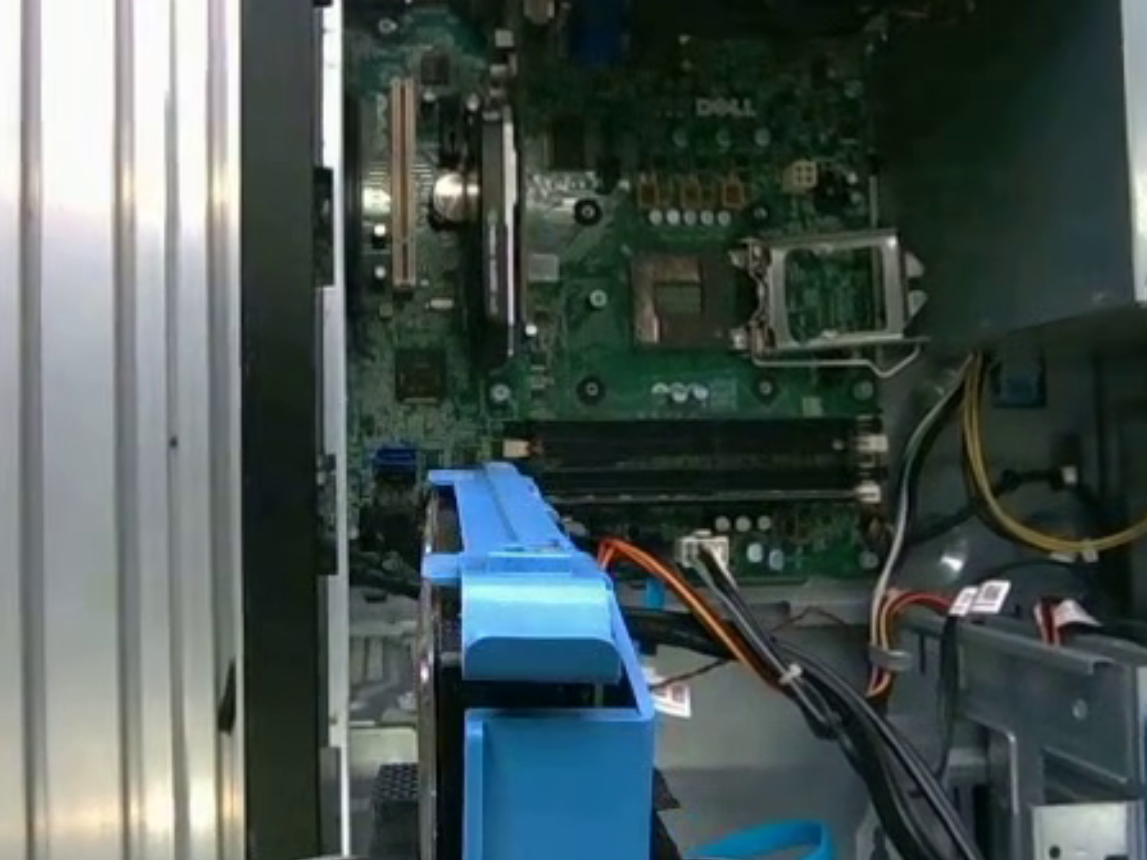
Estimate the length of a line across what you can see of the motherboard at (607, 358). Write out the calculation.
True size: about 20.6 cm
Endpoints: (596, 535), (627, 51)
Size in the image = sqrt((627 - 596)^2 + (535 - 51)^2) = 485 px
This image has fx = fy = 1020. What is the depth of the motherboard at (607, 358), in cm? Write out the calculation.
Depth = focal length * true size / size in the image = 1020 * 20.6 / 485 = 43.3 cm
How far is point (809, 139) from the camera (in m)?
0.438
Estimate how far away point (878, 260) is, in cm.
42.5
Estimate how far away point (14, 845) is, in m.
0.420
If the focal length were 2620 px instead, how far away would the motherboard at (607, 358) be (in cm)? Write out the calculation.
Depth = focal length * true size / size in the image = 2620 * 20.6 / 485 = 111.3 cm
